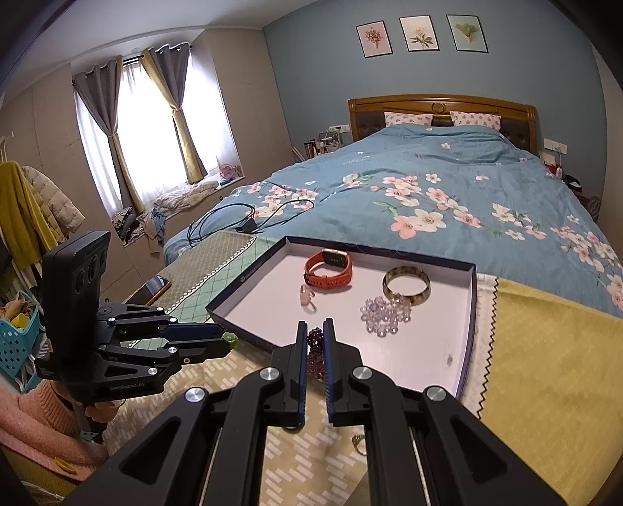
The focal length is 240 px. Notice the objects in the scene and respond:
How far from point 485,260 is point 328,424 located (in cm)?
42.0

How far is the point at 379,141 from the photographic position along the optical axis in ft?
5.001

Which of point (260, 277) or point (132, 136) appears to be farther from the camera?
point (132, 136)

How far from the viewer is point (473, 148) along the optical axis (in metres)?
1.151

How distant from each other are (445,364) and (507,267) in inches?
12.65

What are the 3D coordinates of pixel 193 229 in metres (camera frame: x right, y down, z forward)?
(-0.543, -0.181, 0.981)

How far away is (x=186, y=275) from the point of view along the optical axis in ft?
1.400

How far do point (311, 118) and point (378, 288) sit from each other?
2730 millimetres

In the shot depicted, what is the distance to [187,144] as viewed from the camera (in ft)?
6.679

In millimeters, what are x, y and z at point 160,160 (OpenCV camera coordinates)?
(-1589, -1141, 1925)

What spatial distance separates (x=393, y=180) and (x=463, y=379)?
71.8 cm

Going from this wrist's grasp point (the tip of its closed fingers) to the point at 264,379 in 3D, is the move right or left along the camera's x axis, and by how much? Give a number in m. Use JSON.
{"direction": "left", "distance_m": 0.017}

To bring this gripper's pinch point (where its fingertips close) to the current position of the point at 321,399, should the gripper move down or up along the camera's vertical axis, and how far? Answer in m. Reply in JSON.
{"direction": "down", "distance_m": 0.083}

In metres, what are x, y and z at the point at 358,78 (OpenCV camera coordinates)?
(0.452, -1.889, 1.771)

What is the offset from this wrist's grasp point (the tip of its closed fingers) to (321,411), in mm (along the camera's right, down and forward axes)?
(6, 90, 58)

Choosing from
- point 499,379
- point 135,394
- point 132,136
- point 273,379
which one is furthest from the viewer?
point 132,136

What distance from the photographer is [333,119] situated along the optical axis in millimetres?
2235

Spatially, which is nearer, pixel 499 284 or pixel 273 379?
pixel 273 379

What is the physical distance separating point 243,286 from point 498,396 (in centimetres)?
34.3

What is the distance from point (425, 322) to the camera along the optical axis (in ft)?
0.780

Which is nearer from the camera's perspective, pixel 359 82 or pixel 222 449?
pixel 222 449

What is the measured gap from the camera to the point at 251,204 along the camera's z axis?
3.161 ft

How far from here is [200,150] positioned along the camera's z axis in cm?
220.9

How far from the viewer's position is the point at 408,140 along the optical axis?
1.428m

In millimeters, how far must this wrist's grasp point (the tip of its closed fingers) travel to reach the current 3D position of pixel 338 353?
39

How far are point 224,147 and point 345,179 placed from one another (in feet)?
6.609

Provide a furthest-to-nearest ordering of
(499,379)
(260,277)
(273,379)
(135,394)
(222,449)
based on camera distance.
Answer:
(260,277) → (499,379) → (135,394) → (273,379) → (222,449)
